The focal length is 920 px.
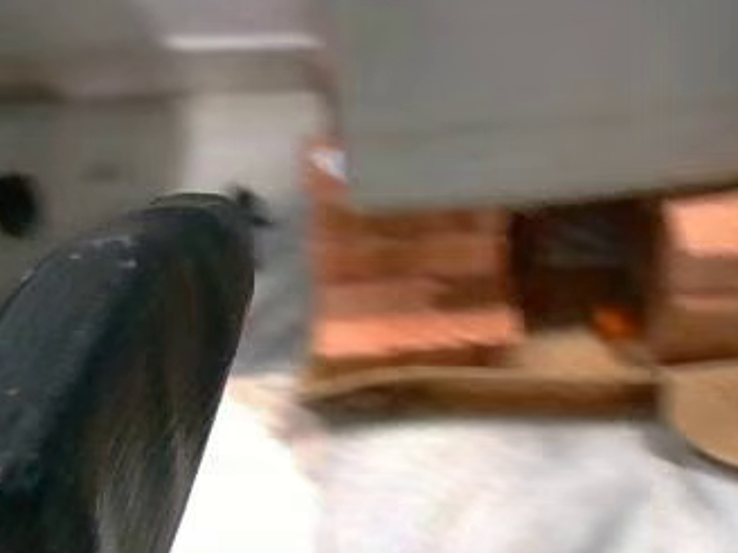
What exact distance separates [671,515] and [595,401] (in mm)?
134

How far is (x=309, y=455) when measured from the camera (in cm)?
96.5

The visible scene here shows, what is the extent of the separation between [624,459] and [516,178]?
33.1 centimetres

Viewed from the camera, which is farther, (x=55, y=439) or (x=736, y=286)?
(x=736, y=286)

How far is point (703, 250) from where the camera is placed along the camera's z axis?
850 mm

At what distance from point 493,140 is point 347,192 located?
13.9cm

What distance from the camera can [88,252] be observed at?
3.20 inches

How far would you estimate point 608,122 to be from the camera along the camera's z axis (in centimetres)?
79.4

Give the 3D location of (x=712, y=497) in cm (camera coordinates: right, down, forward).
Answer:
(34.6, 22.3, 92.0)

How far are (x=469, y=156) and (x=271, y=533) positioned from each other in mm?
407

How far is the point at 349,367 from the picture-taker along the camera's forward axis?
954 millimetres

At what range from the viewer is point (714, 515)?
909mm

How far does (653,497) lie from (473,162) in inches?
15.52

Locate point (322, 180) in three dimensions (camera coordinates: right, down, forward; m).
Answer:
(-0.046, -0.101, 0.966)

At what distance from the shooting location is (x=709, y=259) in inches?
33.44

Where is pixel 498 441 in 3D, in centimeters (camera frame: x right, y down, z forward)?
(13.5, 16.9, 96.4)

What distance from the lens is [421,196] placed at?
834mm

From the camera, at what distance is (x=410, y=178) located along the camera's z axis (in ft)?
2.687

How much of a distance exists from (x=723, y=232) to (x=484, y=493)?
13.73 inches
